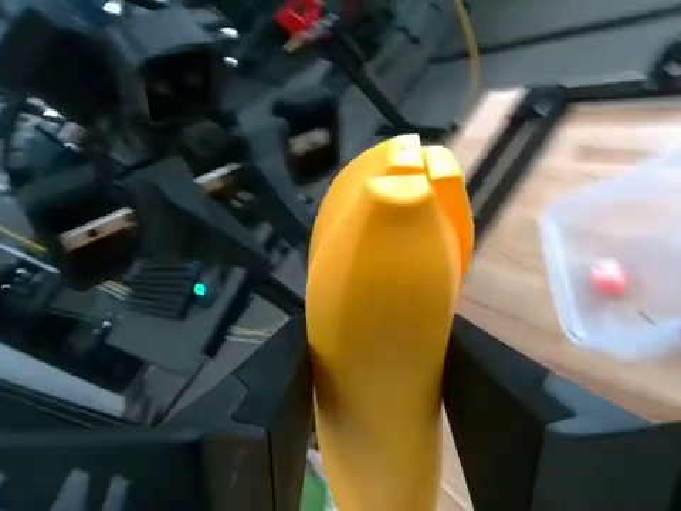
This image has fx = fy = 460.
Q: How far back from the lens is the surface at (359,314)?
a: 3.2 inches b: 2.1 inches
A: a
Q: depth from camera for the yellow banana-shaped toy at (388,297)
a: 3.1 inches b: 4.9 inches
A: a
Q: Please give distance of the surface at (517,108) from the yellow banana-shaped toy at (388,297).
a: 15.9 inches b: 26.9 inches c: 45.6 inches
A: b
Q: What is the Euclidean distance between the surface at (17,410) and the surface at (359,314)?
a: 131.8 inches b: 234.2 inches
A: a
